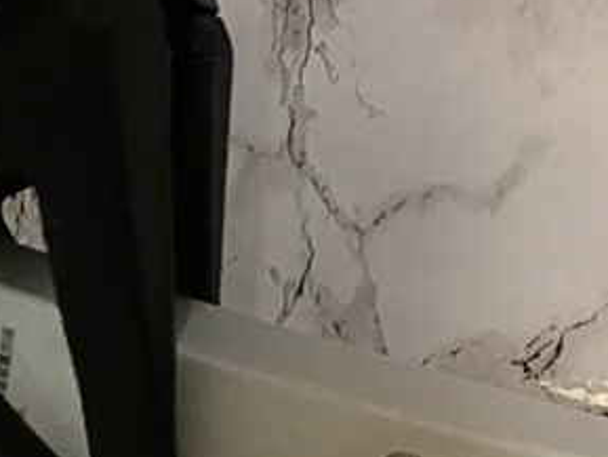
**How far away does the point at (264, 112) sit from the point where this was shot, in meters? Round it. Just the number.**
0.22

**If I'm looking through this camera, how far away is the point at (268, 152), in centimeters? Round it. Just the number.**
21

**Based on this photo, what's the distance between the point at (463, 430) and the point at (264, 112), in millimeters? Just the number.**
146

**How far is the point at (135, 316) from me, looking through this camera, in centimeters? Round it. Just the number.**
8

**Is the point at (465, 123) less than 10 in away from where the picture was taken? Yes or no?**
yes

